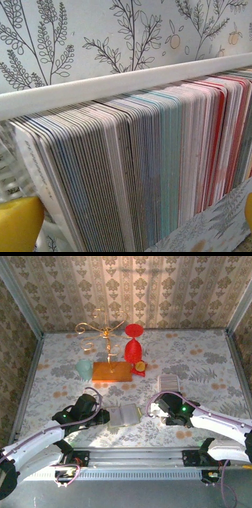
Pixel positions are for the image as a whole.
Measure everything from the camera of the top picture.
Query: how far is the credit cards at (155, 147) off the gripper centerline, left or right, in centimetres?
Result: right by 0.4
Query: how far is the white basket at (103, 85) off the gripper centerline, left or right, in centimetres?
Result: left by 1.6
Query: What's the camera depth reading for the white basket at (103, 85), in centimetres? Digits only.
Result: 7.8
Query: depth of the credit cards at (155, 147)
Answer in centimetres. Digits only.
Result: 8.3
